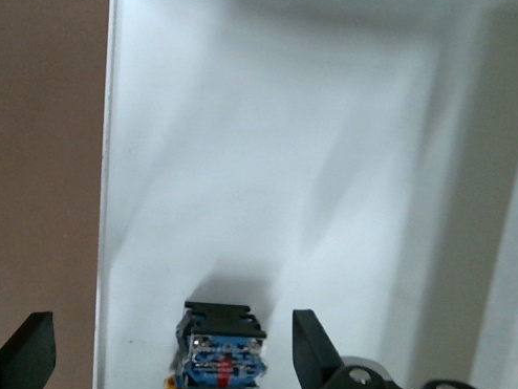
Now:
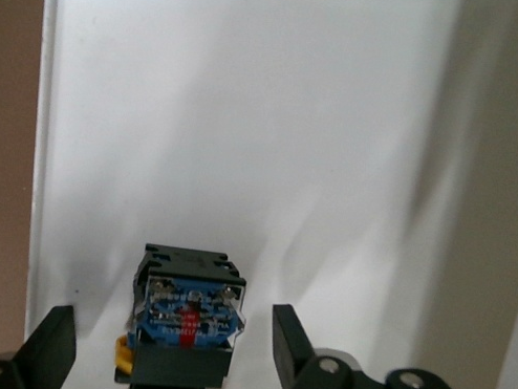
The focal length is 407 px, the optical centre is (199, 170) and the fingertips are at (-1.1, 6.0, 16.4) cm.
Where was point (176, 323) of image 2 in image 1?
[214, 369]
